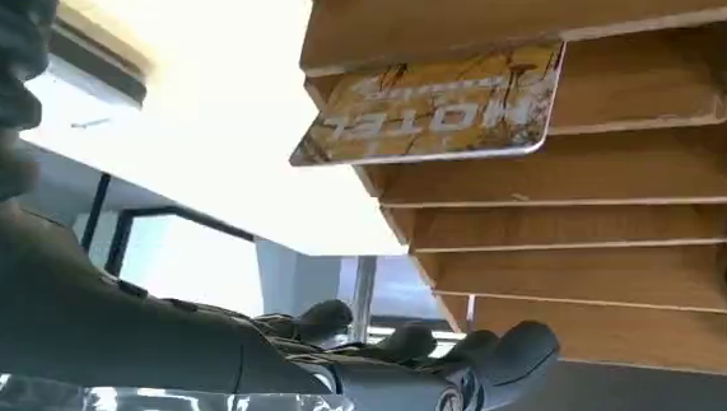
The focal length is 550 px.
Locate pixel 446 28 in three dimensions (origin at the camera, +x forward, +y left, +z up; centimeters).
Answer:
(11.9, -1.8, 3.9)

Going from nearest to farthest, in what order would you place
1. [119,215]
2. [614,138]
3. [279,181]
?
1. [614,138]
2. [279,181]
3. [119,215]

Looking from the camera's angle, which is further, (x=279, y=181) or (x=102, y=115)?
(x=279, y=181)

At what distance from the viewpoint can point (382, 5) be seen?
0.430 feet

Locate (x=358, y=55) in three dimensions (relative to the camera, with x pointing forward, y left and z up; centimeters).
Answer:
(12.9, 0.1, 3.5)

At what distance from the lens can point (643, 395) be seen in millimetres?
248

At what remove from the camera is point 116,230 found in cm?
373.0

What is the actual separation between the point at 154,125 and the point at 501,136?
0.35m

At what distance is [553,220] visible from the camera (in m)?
0.16

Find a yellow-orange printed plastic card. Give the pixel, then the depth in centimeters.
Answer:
(433, 118), 10.5 centimeters

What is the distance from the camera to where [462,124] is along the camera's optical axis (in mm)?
99

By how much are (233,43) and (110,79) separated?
7.4 cm

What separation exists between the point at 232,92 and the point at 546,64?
0.26m

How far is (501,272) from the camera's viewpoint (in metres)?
0.19

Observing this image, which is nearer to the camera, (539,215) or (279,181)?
(539,215)

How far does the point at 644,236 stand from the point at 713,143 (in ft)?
0.11

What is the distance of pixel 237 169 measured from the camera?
46.5 cm

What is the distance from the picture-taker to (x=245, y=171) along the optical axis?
46.3cm
